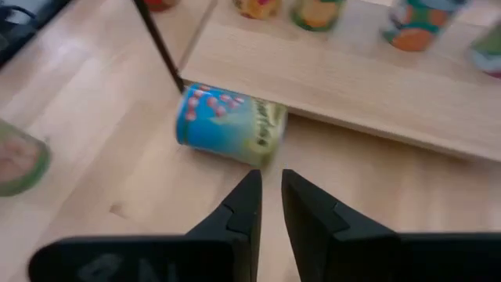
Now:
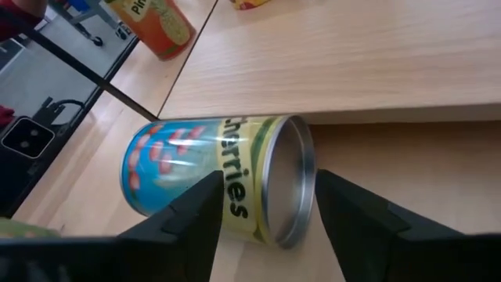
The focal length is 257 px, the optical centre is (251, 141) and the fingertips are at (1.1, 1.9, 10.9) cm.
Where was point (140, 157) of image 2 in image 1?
[199, 102]
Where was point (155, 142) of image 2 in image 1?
[210, 96]
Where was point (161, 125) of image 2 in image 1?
[208, 87]
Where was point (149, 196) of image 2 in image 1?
[202, 127]
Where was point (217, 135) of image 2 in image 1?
[252, 107]
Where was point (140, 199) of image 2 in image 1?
[191, 128]
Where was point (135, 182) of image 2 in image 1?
[191, 116]
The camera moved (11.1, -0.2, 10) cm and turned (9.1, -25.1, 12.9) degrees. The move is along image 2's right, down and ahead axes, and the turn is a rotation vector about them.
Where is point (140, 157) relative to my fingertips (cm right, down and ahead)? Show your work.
Match in image 1: (199, 102)
Lens distortion: small
Corrected for the turn = (199, 102) rotated by (-9.1, 25.1, -12.9) degrees = (310, 143)
Parallax in x = 310 - 140 = 170 px
Pixels from centre = 310 - 251 = 59 px
Depth = (focal length · move right - pixels from centre · move ahead) / parallax = (257 · 11.1 - 59 · 10) / 170 = (2852.7 - 590) / 170 = 2262.7 / 170 = 13.3 cm
Right of the camera = (x - centre x) · depth / focal length = (140 - 251) · 13.3 / 257 = -5.7 cm
Down from the camera = (y - centre y) · depth / focal length = (157 - 141) · 13.3 / 257 = 0.8 cm
Offset = (right, down, depth) - fingertips = (-5.7, 0.8, 13.3) - (1.1, 1.9, 10.9) = (-6.8, -1.1, 2.4) cm
Is that point where the fingertips would close? no
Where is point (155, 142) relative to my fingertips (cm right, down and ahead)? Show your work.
Match in image 1: (210, 96)
Lens distortion: small
Corrected for the turn = (210, 96) rotated by (-9.1, 25.1, -12.9) degrees = (319, 134)
Parallax in x = 319 - 155 = 164 px
Pixels from centre = 319 - 251 = 68 px
Depth = (focal length · move right - pixels from centre · move ahead) / parallax = (257 · 11.1 - 68 · 10) / 164 = (2852.7 - 680) / 164 = 2172.7 / 164 = 13.2 cm
Right of the camera = (x - centre x) · depth / focal length = (155 - 251) · 13.2 / 257 = -4.9 cm
Down from the camera = (y - centre y) · depth / focal length = (142 - 141) · 13.2 / 257 = 0.1 cm
Offset = (right, down, depth) - fingertips = (-4.9, 0.1, 13.2) - (1.1, 1.9, 10.9) = (-6.0, -1.8, 2.3) cm
Is that point where the fingertips would close? no
